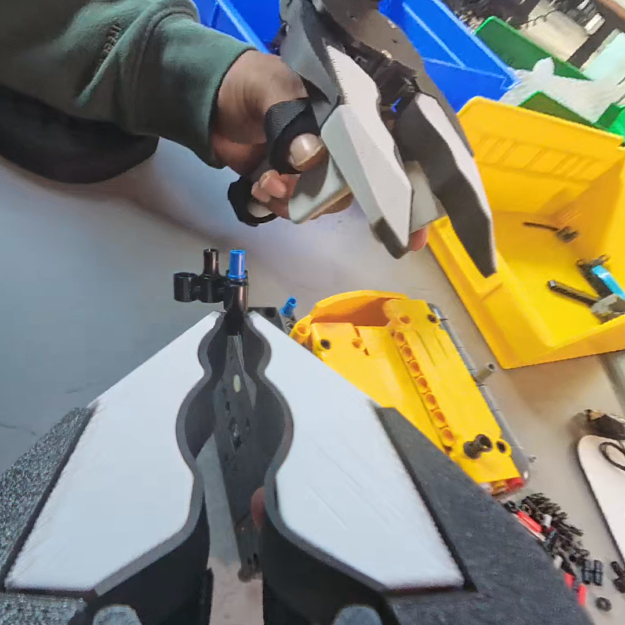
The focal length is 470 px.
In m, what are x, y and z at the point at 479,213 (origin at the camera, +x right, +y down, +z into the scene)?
(0.070, -0.041, 0.227)

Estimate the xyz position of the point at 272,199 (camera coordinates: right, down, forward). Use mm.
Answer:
(-27, -64, 281)

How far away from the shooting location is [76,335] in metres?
0.23

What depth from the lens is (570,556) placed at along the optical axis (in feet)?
1.04

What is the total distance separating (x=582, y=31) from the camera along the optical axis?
568.9 centimetres

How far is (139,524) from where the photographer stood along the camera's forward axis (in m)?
0.07

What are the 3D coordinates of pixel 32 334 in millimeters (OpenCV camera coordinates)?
(-143, 12, 216)

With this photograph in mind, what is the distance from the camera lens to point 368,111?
0.21 m

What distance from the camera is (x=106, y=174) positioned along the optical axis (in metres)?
0.31

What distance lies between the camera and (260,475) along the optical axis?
17.6 centimetres

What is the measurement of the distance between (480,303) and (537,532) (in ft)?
0.60

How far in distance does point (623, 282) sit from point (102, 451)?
64.0 cm

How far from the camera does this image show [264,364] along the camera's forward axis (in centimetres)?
11.4

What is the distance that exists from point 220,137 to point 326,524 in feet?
0.89

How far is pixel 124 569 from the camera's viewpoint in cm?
5.8

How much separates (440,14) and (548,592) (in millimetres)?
677
